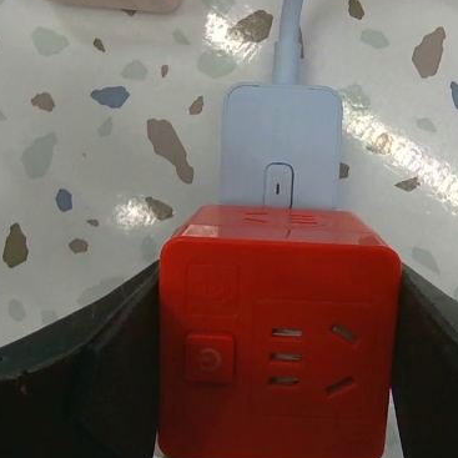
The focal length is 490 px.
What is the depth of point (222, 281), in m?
0.118
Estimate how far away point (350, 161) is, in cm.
20.6
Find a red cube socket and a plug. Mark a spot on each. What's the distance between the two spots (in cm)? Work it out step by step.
Red cube socket: pixel (278, 297), depth ~ 11.8 cm
Plug: pixel (281, 129), depth ~ 17.9 cm
Offset across the image ~ 5.1 cm
Depth offset = 17.9 - 11.8 = 6.1 cm
Straight-line distance = sqrt(offset across the image**2 + depth offset**2) = sqrt(5.1**2 + 6.1**2) = 8.0 cm
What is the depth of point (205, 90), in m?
0.205
